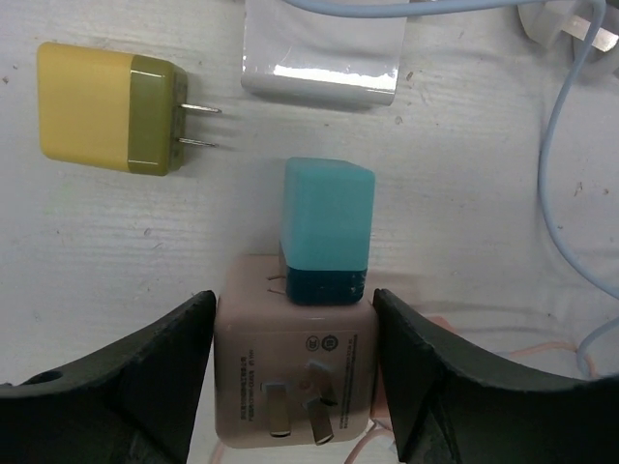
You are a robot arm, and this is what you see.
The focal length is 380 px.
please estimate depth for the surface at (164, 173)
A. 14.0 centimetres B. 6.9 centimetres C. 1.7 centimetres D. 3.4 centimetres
A.
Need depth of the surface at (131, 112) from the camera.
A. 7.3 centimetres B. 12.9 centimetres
B.
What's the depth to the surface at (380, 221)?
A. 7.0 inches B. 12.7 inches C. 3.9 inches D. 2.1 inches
A.
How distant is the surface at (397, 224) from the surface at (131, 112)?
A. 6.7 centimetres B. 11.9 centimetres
B.
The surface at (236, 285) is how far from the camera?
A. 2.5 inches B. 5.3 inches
B.
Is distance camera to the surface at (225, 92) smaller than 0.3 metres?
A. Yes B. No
A.
